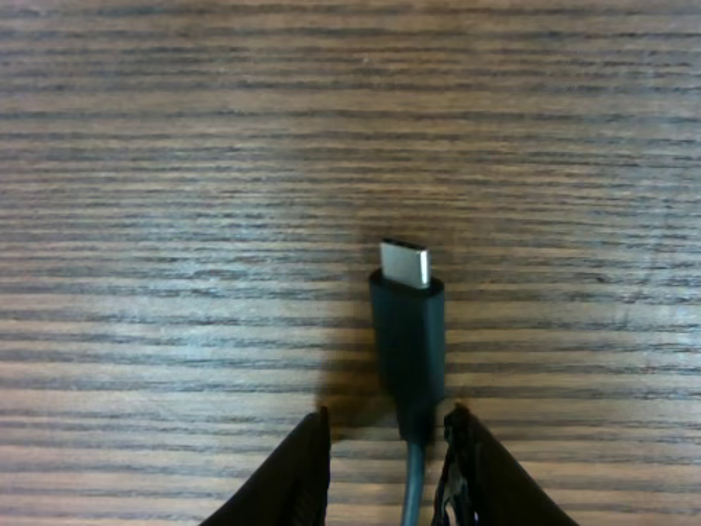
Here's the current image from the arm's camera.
Q: Please report the distance between the lens and the surface at 311,38.
(A) 6.4 centimetres (B) 25.6 centimetres (C) 12.8 centimetres
A: (A) 6.4 centimetres
Q: In this image, is the surface at 34,402 over 25 centimetres away from the camera?
(A) No (B) Yes
A: (A) No
Q: What depth would a depth sensor at the camera report for the surface at 359,444?
(A) 6.6 centimetres (B) 9.9 centimetres
A: (B) 9.9 centimetres
Q: Which is farther away in this picture, the surface at 72,336 or the surface at 143,31?
(A) the surface at 143,31 (B) the surface at 72,336
A: (B) the surface at 72,336
Q: Would the surface at 149,313 be more than 20 centimetres from the camera in this shot?
(A) Yes (B) No
A: (B) No
Q: Kindly provide the distance between the surface at 149,313 and the surface at 57,173. Report lengths in centimetres.
A: 2.8 centimetres
Q: Estimate the true distance between the surface at 72,336 and the surface at 34,402.
(A) 0.5 centimetres (B) 0.2 centimetres (C) 2.3 centimetres (D) 1.1 centimetres
A: (C) 2.3 centimetres
